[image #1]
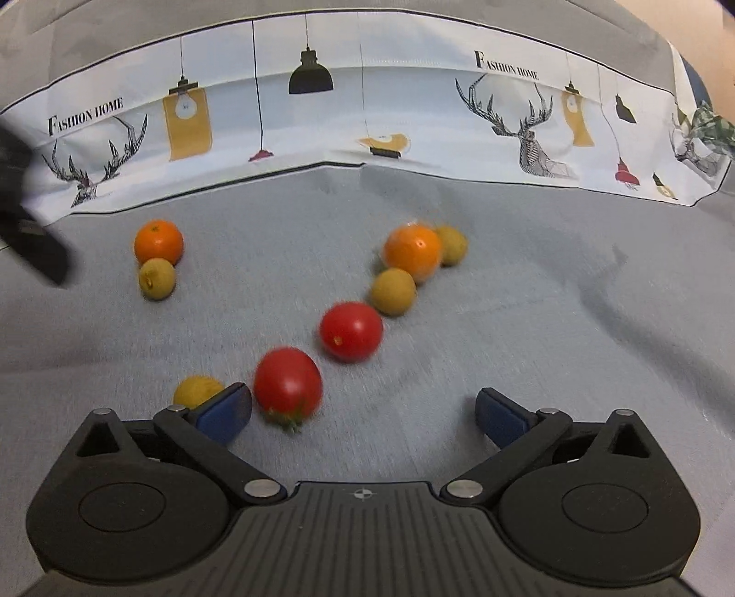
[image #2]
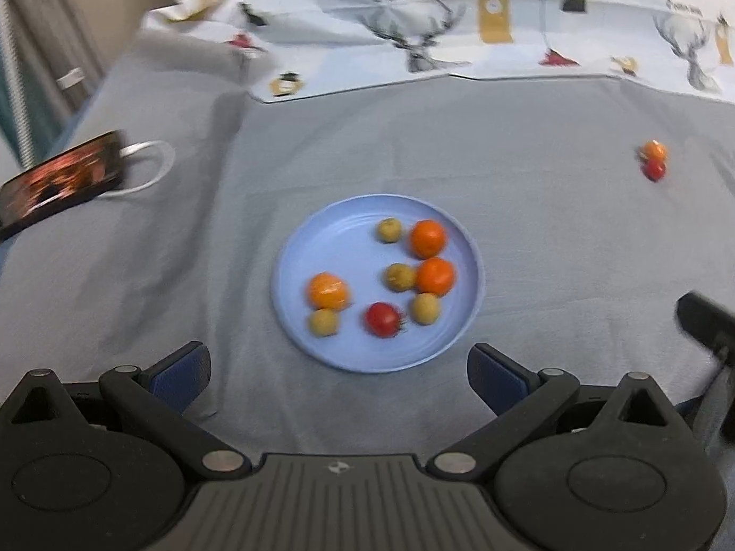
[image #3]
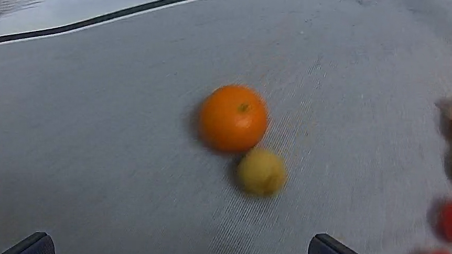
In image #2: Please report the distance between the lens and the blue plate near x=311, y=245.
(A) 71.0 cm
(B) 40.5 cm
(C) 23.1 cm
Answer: (B)
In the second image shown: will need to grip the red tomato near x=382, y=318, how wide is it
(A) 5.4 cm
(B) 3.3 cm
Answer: (B)
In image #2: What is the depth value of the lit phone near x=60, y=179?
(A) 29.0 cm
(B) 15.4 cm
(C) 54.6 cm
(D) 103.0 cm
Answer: (A)
